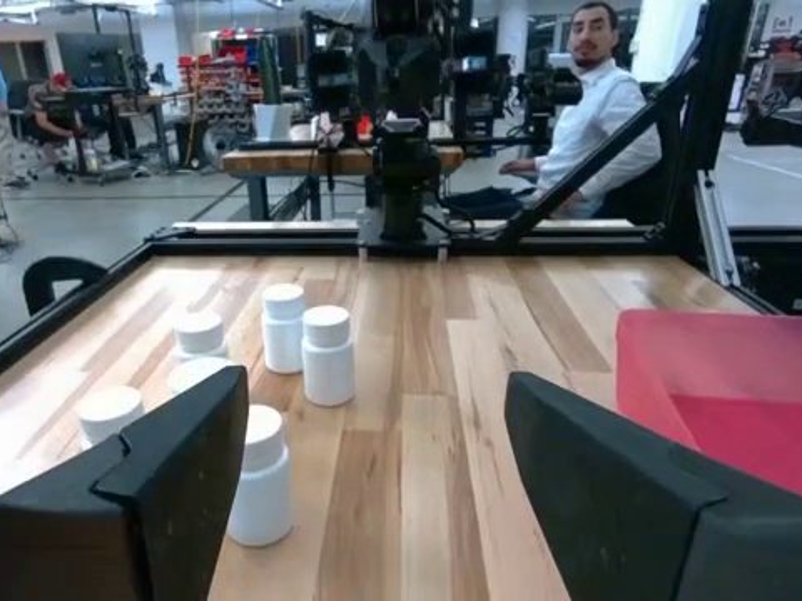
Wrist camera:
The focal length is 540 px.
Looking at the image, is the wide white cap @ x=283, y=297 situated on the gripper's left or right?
Left.
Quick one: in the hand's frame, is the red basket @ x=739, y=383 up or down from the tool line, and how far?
Down 138 mm.
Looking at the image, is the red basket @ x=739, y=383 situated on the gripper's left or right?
Right.
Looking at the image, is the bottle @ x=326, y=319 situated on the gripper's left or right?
Left.
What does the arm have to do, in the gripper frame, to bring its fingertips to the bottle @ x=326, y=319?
Left 18 mm, down 95 mm, forward 285 mm.
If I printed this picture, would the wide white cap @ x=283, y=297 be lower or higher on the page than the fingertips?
Higher.
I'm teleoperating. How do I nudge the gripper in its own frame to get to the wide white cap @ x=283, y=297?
Left 56 mm, down 95 mm, forward 334 mm.
